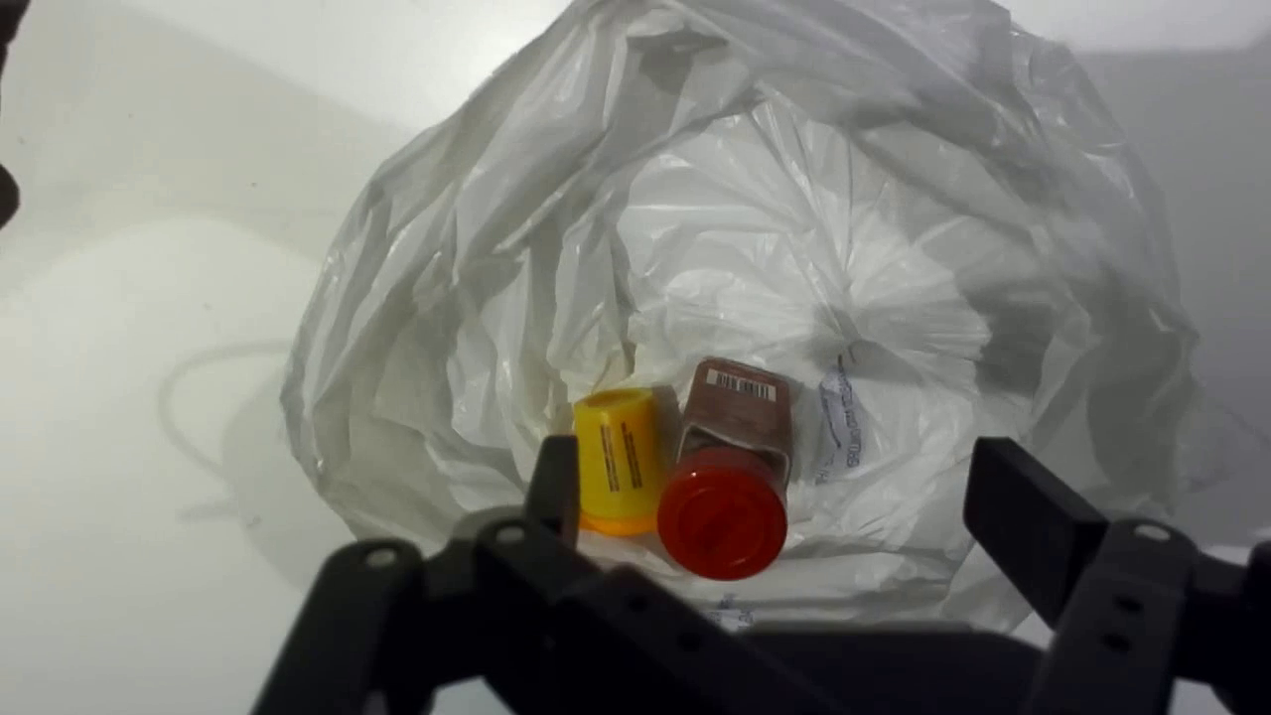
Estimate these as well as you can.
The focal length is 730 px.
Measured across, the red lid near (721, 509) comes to 4 cm.
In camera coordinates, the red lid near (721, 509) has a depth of 24 cm.
